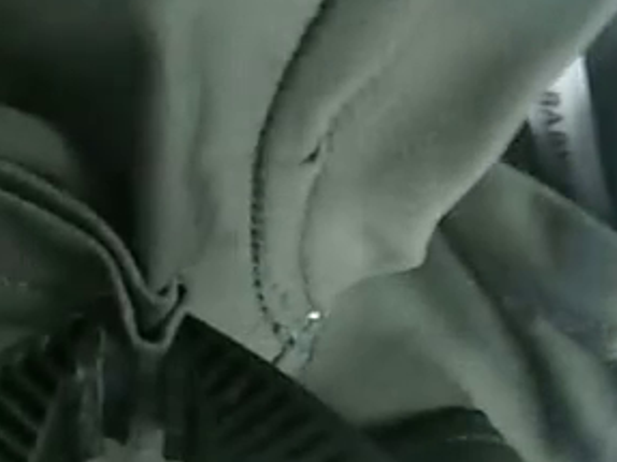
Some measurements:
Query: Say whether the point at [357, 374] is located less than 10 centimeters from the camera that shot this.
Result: No.
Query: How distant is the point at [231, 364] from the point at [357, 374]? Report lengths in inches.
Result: 1.7 inches.
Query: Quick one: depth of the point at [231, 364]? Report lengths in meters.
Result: 0.120 meters.
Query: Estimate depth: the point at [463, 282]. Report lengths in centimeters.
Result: 16.0 centimeters.
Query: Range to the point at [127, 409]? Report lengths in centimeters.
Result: 13.0 centimeters.
